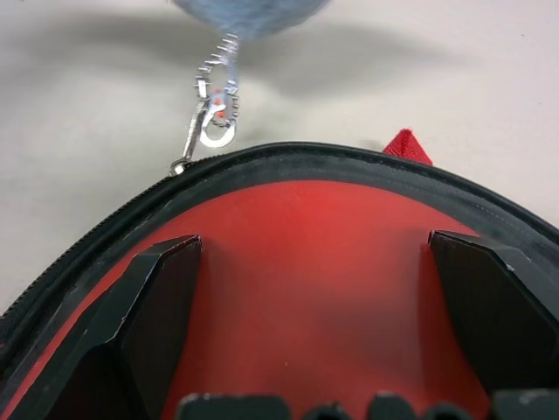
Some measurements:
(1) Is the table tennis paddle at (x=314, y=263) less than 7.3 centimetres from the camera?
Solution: nope
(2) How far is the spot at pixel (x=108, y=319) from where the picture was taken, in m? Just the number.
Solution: 0.060
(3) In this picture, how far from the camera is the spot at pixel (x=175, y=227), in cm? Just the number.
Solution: 10.7
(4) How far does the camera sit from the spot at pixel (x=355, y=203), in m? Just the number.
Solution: 0.113
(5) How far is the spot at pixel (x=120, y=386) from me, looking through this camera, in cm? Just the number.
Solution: 6.1
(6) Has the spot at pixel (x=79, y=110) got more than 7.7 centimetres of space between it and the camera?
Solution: yep
